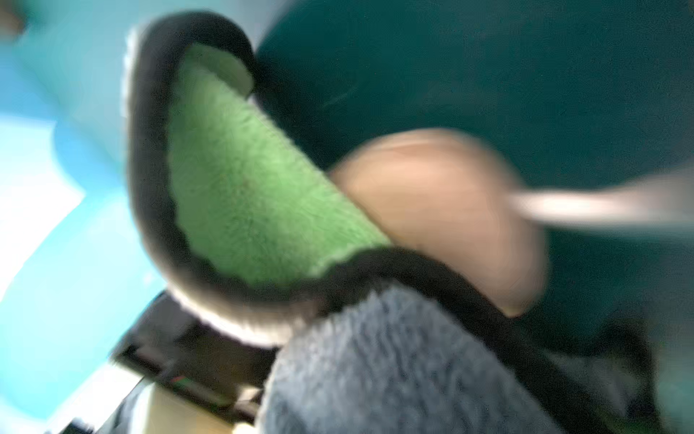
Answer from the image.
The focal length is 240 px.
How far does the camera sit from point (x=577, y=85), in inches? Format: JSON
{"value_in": 2.0}
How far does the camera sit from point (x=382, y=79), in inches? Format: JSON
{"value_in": 2.8}
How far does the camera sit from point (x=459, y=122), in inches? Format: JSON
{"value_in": 2.6}
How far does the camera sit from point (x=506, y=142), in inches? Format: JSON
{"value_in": 2.5}
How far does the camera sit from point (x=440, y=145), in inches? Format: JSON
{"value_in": 2.8}
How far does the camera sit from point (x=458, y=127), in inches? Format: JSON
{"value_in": 2.7}
